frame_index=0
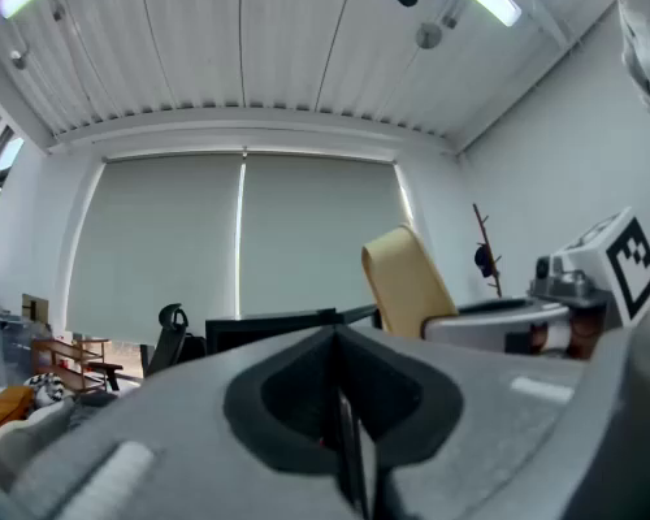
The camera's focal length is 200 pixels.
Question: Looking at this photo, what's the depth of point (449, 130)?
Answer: 2.29m

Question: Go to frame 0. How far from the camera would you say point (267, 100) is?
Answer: 1.64m

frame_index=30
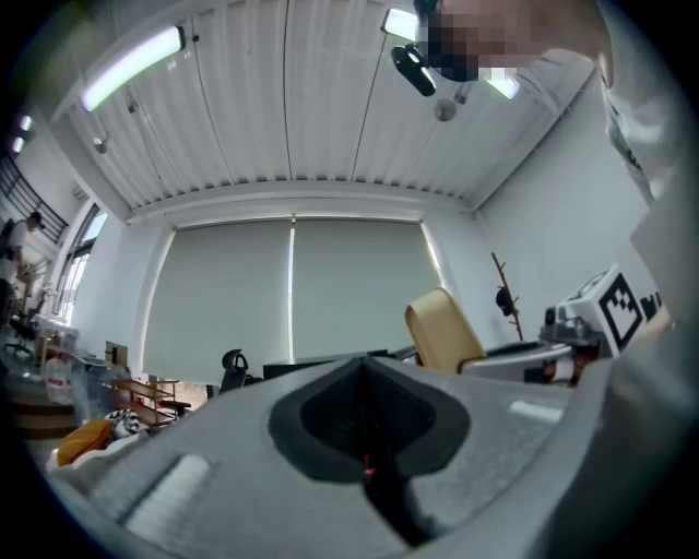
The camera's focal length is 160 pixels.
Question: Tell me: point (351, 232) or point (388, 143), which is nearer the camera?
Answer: Point (388, 143)

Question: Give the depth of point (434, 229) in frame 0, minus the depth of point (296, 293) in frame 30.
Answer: 0.41m

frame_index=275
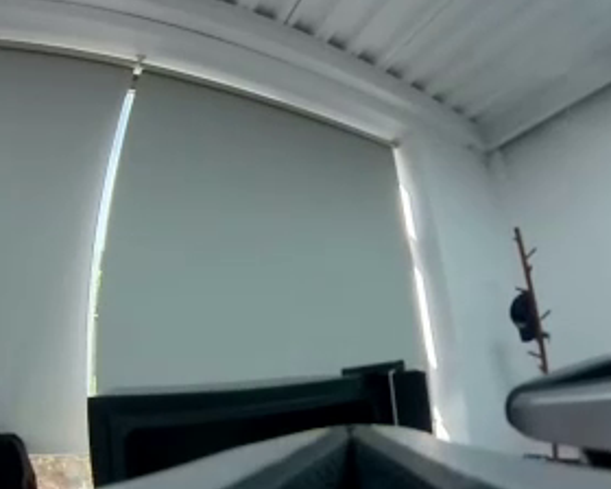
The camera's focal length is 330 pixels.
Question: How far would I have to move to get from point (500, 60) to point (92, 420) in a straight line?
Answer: 3.10m

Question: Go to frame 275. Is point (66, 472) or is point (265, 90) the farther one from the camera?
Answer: Point (265, 90)

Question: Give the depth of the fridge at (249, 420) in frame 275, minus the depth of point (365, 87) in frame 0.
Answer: -1.20m

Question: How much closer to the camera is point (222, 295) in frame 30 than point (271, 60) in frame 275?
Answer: 0.50m

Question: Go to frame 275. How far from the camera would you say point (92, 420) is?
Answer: 0.30m

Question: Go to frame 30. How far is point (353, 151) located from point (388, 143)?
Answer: 0.43m

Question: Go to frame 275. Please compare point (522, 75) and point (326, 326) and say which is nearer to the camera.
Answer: Point (326, 326)

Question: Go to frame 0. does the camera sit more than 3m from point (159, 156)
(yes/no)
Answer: No

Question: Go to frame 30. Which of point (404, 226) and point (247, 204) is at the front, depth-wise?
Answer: Point (247, 204)

